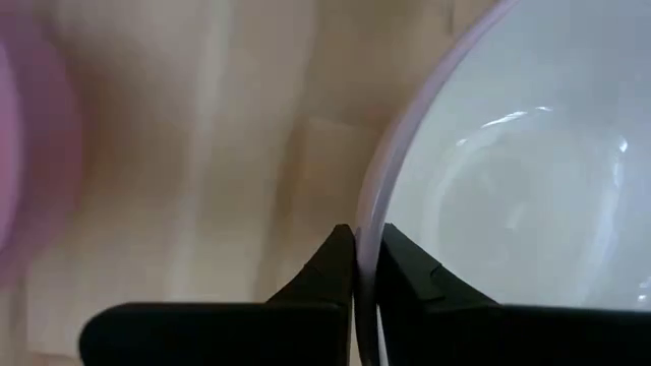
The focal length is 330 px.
The estimated depth of the white bowl at [510, 153] from the camera is 150 mm.
The white bowl at [510, 153] and the spot at pixel [453, 197] are 33 mm apart.
The distance between the lens and the spot at pixel [114, 142] is 157 mm.
The distance from the spot at pixel [343, 130] to the spot at pixel [604, 136] is 119 mm.
